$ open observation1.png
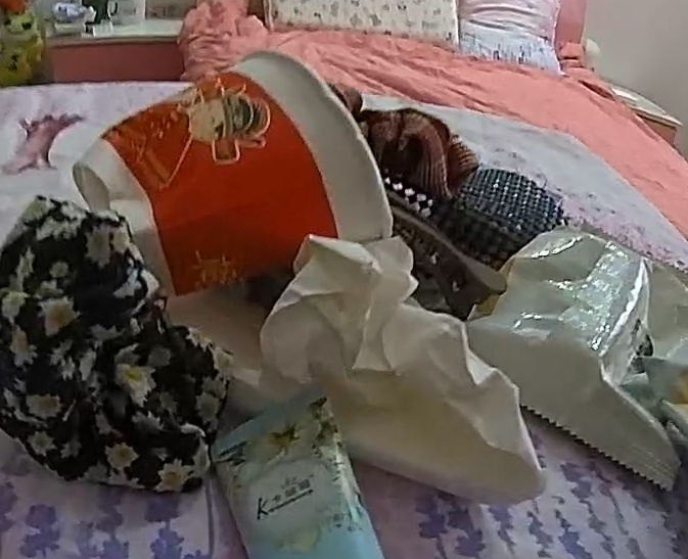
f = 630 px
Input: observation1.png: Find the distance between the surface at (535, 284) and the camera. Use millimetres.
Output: about 250 millimeters
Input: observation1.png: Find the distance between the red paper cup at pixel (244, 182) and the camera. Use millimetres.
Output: about 188 millimeters
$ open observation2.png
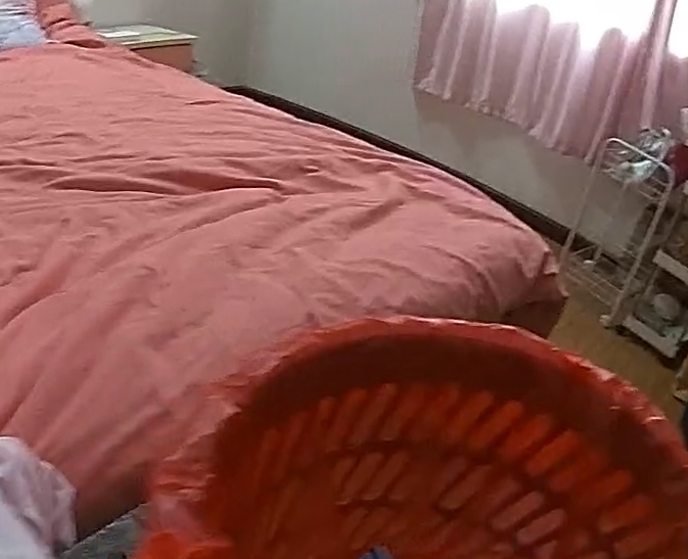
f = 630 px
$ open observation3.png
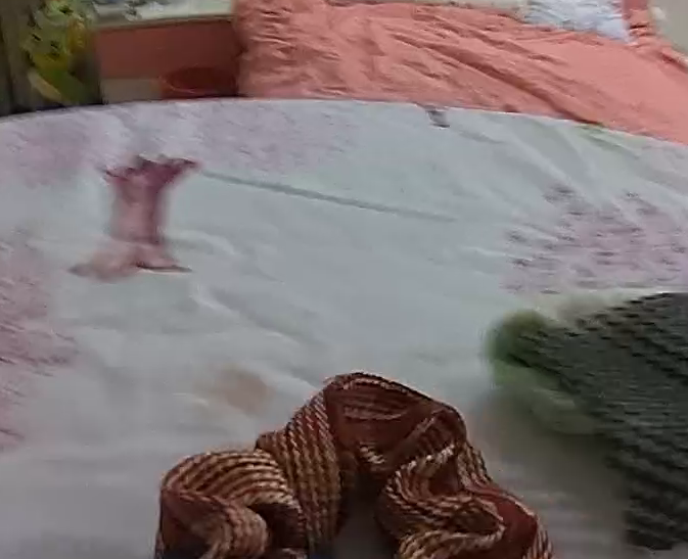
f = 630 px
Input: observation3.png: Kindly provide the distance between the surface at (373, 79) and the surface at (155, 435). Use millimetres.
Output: about 1130 millimeters
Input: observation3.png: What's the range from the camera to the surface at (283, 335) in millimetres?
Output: about 194 millimeters
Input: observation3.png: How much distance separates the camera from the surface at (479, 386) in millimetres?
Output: about 185 millimeters
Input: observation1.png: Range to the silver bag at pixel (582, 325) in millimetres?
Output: about 219 millimeters
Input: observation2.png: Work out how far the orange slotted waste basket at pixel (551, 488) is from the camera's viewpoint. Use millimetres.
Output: about 337 millimeters
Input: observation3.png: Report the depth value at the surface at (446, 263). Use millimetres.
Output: about 236 millimeters
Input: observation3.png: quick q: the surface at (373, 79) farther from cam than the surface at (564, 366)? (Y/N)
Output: Y
